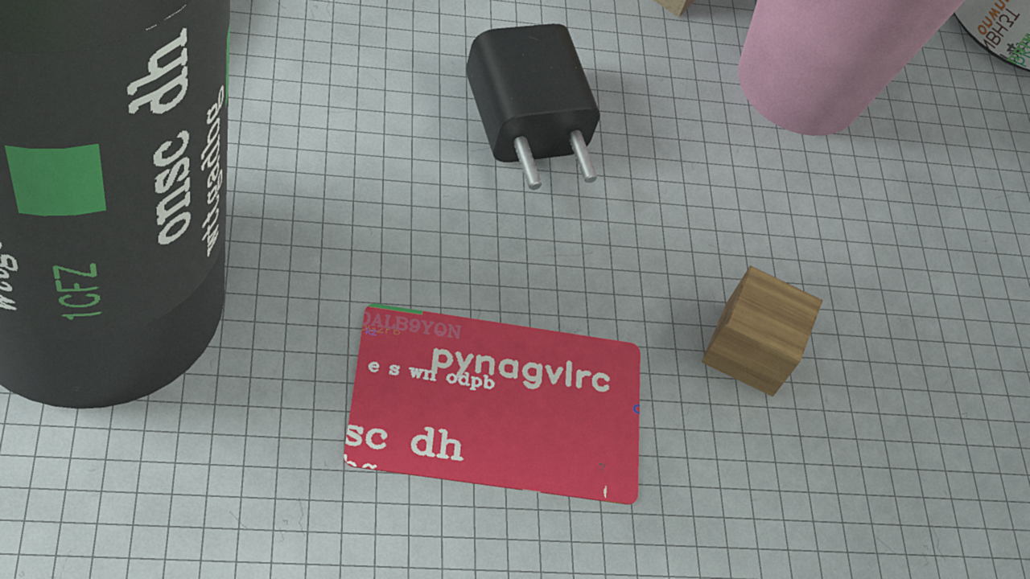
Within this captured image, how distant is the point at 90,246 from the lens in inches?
12.20

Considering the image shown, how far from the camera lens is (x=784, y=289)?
1.357 feet

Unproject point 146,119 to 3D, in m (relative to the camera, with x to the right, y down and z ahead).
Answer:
(-0.077, -0.035, 0.282)

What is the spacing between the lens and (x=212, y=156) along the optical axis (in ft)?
1.052

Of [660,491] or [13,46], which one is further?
[660,491]

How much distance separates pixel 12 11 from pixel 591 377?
218mm

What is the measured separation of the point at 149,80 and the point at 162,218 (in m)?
0.051

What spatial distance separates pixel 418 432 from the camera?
0.392 meters

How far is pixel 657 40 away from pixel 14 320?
25.4 centimetres

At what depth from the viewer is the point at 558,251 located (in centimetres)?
43.5

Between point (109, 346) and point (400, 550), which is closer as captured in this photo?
point (109, 346)

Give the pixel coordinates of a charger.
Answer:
[533, 96]

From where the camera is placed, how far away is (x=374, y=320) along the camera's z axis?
408 millimetres

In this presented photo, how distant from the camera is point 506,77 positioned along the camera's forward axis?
435 mm

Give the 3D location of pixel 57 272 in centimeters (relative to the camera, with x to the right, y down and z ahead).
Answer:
(-10.7, -0.4, 31.6)

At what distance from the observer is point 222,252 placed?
0.371 m

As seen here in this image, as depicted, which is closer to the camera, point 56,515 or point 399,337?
point 56,515

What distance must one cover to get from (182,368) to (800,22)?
0.727 feet
